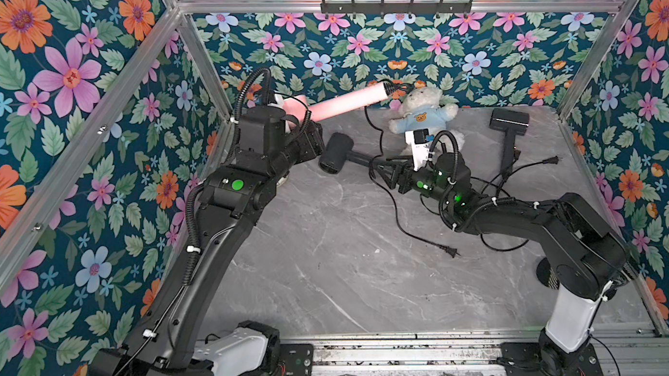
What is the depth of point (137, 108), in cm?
83.3
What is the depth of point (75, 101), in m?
0.66
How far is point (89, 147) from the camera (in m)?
0.65
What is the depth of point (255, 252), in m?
0.91
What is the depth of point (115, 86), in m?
0.74
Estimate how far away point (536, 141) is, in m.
1.15
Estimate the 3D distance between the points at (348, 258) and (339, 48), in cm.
61.4
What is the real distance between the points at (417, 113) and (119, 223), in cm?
81.5
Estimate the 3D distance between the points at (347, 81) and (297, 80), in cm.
16.4
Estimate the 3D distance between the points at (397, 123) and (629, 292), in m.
0.73
